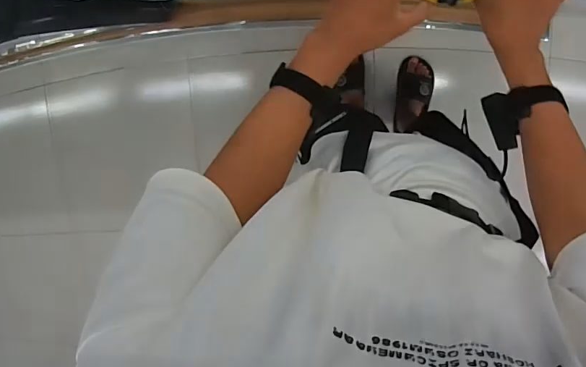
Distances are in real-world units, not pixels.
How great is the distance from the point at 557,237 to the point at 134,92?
4.613 ft

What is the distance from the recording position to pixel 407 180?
1.507 feet

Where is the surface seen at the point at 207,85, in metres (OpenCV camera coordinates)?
(-0.289, -0.326, 1.441)

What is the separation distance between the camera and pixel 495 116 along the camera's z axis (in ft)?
1.58

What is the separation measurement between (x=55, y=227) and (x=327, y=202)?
1626 mm

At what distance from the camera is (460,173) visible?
0.48m

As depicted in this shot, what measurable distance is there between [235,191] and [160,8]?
1038 mm

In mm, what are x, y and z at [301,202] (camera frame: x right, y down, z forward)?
(7, 15, 362)

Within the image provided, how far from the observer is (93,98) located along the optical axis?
147.6cm

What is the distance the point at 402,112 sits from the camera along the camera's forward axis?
4.581 feet

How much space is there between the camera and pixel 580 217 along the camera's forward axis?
345 millimetres

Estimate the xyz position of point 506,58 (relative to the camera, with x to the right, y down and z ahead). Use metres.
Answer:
(0.235, -0.148, 0.450)

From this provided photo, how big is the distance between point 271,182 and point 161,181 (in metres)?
0.11

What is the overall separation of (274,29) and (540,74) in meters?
1.12

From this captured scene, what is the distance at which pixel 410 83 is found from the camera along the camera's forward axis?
1.34 meters

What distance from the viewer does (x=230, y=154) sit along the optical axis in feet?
1.38

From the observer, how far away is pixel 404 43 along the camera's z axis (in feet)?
4.39

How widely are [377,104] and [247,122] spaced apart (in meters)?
1.01
